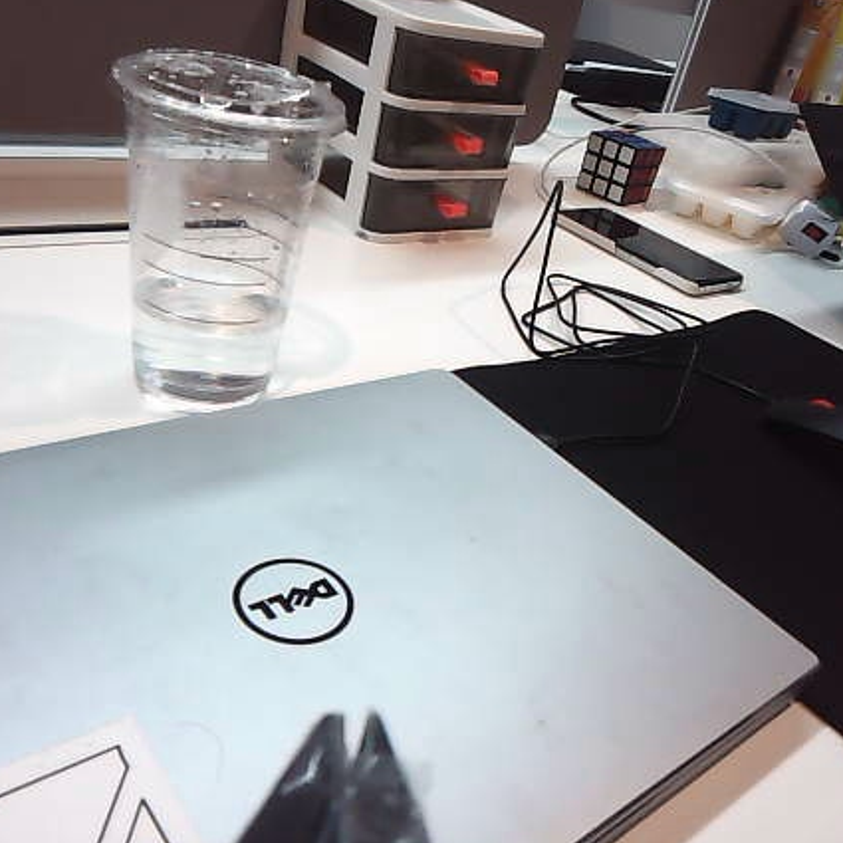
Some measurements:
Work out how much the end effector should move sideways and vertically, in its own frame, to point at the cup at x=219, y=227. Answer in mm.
Left: 83 mm, then down: 41 mm.

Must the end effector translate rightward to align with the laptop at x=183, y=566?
Nope.

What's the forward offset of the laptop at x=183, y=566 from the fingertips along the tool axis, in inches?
~7 in.

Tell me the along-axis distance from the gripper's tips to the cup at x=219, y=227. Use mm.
~288 mm.

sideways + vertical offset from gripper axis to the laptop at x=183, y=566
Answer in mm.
Left: 78 mm, then down: 118 mm.

